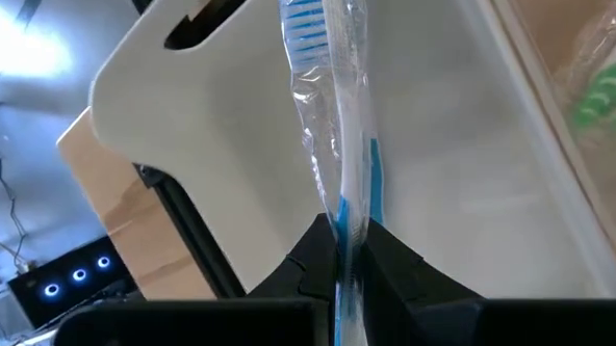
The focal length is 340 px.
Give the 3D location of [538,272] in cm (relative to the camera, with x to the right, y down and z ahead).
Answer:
(10.4, 4.5, 14.9)

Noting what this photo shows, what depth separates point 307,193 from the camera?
6.72 inches

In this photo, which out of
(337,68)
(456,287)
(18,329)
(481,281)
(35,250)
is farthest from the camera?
(35,250)

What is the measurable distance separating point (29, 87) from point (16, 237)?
1228mm

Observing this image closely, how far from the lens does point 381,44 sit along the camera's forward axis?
151 mm

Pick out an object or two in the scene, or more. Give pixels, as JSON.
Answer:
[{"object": "plastic-wrapped blue-and-white toothbrush", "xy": [336, 106]}]

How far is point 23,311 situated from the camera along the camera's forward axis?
141.3 cm

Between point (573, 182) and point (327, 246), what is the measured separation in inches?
4.57

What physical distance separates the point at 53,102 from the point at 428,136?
2.145m

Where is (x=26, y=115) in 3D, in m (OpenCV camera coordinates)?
(-1.592, -0.324, 1.908)

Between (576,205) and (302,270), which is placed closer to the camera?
(302,270)

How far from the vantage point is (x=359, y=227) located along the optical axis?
0.300 feet

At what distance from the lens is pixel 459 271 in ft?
0.543

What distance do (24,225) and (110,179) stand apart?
2.719 m

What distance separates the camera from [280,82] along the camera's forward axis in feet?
0.511

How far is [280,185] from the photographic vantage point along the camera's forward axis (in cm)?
16.8

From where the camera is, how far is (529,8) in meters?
0.126

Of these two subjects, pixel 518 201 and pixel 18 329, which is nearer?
pixel 518 201
